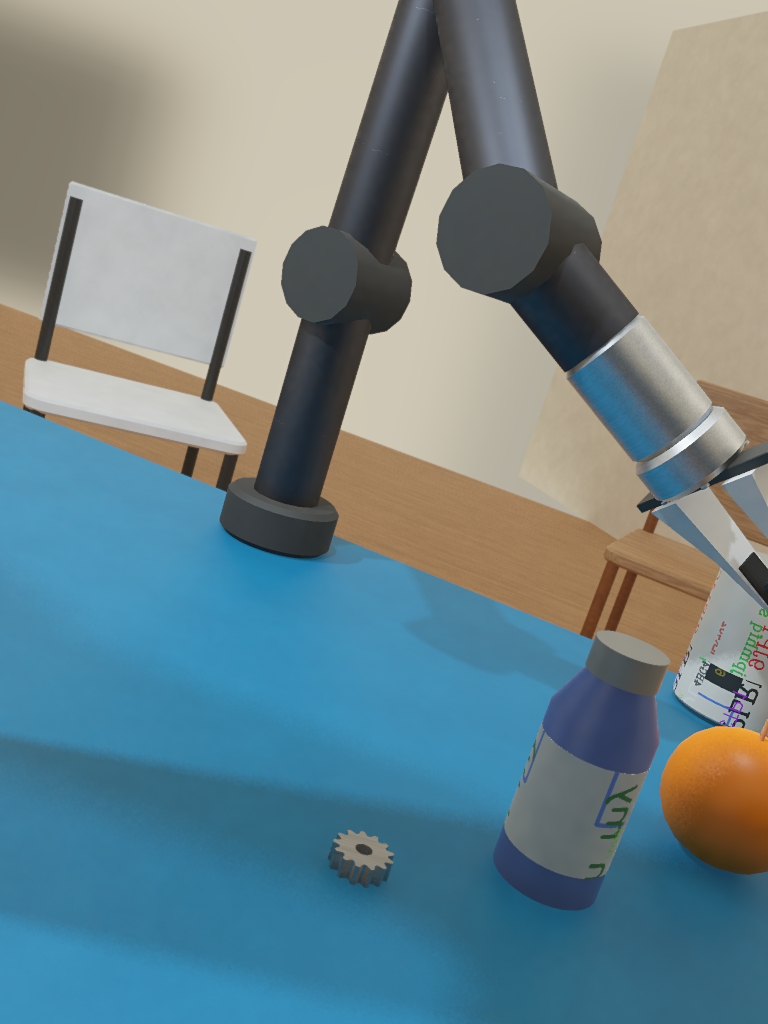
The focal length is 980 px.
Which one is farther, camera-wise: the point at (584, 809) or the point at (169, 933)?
The point at (584, 809).

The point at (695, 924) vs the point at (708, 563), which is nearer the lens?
The point at (695, 924).

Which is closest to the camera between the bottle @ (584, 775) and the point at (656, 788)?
The bottle @ (584, 775).

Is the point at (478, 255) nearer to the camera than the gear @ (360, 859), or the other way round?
The gear @ (360, 859).

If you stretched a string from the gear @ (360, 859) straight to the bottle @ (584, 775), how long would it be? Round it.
4 in.

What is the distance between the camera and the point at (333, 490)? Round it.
154 in.

